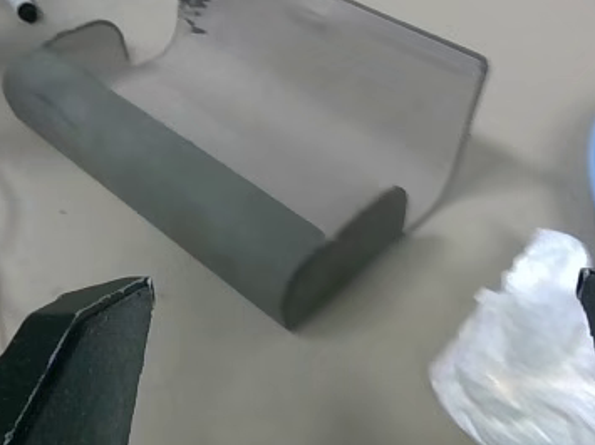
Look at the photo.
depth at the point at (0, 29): 305 millimetres
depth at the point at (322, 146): 249 millimetres
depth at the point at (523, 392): 164 millimetres
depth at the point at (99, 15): 311 millimetres
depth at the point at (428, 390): 186 millimetres
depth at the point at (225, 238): 196 millimetres
